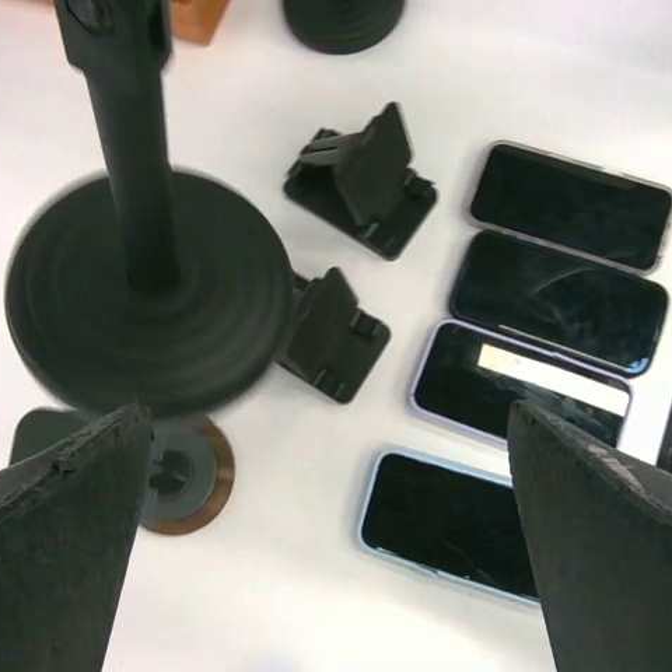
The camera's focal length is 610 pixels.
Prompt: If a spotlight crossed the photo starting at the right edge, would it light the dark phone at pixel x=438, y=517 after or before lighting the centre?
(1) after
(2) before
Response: (2) before

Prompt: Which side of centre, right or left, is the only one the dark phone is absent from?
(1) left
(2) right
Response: (1) left

